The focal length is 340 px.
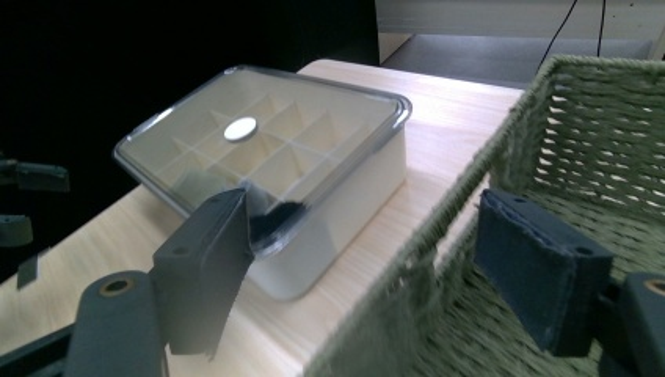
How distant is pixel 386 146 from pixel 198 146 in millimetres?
240

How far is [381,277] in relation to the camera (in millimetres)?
148

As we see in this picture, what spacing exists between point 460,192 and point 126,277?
151mm

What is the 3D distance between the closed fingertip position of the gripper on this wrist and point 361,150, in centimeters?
16.3

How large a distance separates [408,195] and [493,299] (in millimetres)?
125

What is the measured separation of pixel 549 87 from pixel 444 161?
130 millimetres

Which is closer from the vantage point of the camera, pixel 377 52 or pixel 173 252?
pixel 173 252

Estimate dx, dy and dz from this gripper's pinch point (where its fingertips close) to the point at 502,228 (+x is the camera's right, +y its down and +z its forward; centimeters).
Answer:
(3.4, 0.4, -2.8)

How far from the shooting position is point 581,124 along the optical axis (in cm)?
24.6

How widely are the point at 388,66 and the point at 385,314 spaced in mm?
1868

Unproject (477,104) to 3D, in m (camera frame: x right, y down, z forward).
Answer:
(0.176, -0.100, 0.409)

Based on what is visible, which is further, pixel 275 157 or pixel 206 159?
pixel 206 159

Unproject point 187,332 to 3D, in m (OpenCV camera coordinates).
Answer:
(-0.029, 0.029, 0.069)

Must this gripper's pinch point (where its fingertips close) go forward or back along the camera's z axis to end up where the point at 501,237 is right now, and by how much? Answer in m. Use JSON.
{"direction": "back", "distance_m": 0.027}

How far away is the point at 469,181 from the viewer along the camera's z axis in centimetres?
17.8

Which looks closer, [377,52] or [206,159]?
[206,159]

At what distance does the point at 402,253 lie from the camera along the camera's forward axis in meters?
0.155

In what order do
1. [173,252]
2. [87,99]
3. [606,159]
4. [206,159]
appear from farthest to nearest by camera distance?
[87,99], [206,159], [606,159], [173,252]

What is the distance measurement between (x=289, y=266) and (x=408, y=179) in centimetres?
16.2

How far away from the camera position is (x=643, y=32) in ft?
3.644

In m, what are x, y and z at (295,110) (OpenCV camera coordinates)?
(-0.045, -0.095, 0.425)

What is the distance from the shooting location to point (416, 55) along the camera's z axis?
1859 mm

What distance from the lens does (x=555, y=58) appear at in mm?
230

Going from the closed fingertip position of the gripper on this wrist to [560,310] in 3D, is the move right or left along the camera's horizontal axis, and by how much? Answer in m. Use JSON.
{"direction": "right", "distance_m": 0.036}

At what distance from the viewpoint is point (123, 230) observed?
40.8 cm

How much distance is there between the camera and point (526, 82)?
1.443 metres

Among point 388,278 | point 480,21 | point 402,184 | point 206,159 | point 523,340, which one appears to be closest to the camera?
point 388,278
